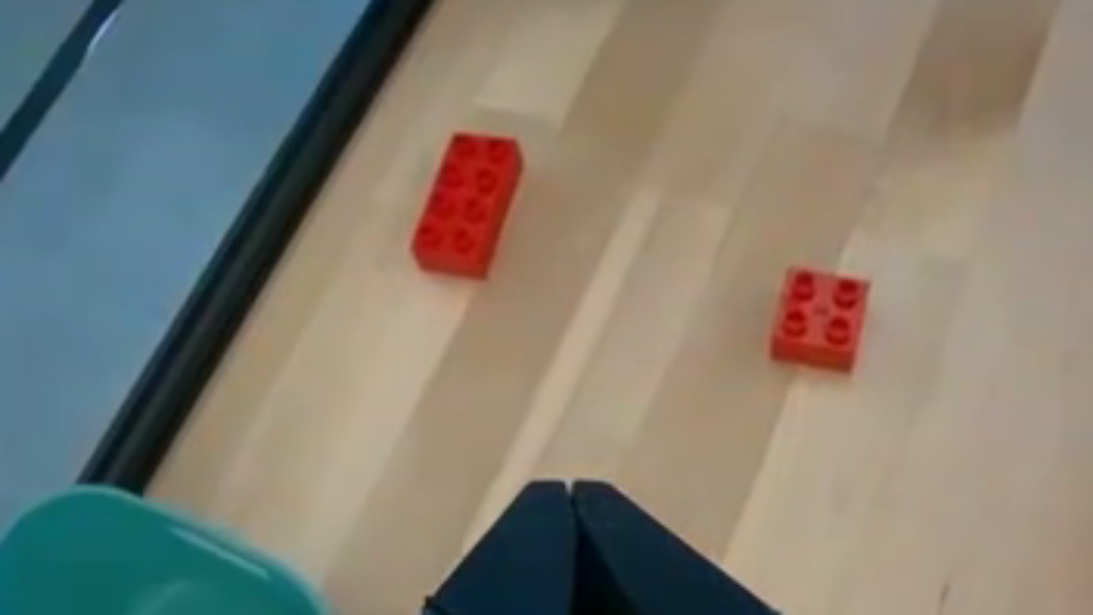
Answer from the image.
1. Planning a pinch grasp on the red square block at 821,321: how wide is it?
Around 3.2 centimeters.
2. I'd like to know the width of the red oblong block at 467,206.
Around 3.7 centimeters.
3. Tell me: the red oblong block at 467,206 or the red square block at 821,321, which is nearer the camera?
The red square block.
